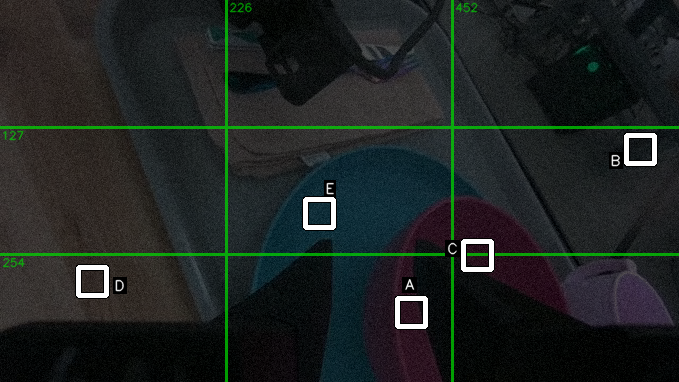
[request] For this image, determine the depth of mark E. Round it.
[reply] Around 0.24 metres.
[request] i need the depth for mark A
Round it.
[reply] Around 0.23 metres.
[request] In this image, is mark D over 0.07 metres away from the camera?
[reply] Yes.
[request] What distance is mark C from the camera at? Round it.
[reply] Around 0.25 metres.
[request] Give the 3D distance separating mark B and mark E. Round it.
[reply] Around 3.25 metres.
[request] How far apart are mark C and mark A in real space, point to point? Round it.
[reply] Around 0.06 metres.
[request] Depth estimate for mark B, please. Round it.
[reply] Around 2.56 metres.
